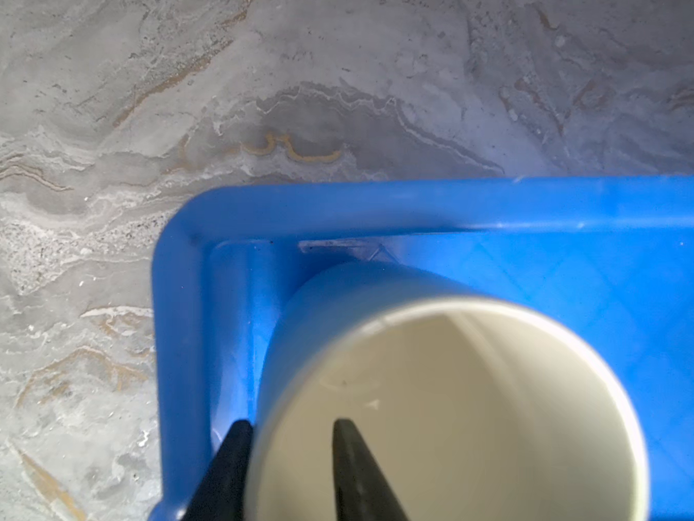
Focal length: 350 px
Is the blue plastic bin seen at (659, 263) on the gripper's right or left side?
right
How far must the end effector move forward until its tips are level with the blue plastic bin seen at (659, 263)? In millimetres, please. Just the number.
94
